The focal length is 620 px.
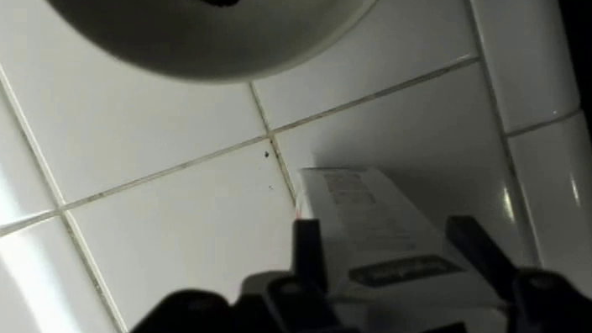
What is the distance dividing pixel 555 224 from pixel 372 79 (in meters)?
0.116

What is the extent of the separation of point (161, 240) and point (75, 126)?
6.9cm

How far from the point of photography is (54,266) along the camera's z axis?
30.7 centimetres

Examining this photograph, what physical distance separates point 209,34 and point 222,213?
9.1 centimetres

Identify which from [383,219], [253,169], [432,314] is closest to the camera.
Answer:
[432,314]

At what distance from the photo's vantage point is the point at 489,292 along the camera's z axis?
13.5 centimetres

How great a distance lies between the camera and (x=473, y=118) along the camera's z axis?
294 millimetres

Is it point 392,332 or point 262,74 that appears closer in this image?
point 392,332

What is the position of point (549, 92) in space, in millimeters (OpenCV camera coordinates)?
(117, -34, 291)

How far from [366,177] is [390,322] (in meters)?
0.135

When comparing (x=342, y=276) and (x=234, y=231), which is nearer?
(x=342, y=276)

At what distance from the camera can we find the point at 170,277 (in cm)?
31.0

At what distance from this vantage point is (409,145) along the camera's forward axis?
0.971 ft

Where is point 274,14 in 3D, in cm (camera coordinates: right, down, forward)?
(-0.9, -6.4, 26.0)

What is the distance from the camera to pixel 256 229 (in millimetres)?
305

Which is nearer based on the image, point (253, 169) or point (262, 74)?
point (262, 74)

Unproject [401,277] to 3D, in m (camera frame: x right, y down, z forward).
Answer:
(0.024, 0.026, 0.143)

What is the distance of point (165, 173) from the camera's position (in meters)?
0.297

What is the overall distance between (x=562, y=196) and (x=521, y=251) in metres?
0.033

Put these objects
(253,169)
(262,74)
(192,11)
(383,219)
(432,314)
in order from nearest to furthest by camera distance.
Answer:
1. (432,314)
2. (383,219)
3. (262,74)
4. (192,11)
5. (253,169)

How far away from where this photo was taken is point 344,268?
14.7cm

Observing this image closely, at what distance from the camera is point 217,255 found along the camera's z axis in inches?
12.10

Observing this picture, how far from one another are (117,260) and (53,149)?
6.3 centimetres
